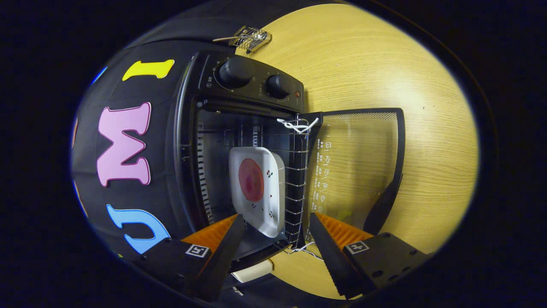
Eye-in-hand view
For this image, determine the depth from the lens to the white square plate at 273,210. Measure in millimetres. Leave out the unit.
177
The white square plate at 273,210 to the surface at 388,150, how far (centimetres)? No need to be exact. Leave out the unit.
18
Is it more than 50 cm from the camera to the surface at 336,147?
no
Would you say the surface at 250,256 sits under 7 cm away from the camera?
no
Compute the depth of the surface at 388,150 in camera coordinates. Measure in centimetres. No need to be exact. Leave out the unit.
14
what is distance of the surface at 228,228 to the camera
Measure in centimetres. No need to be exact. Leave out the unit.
11
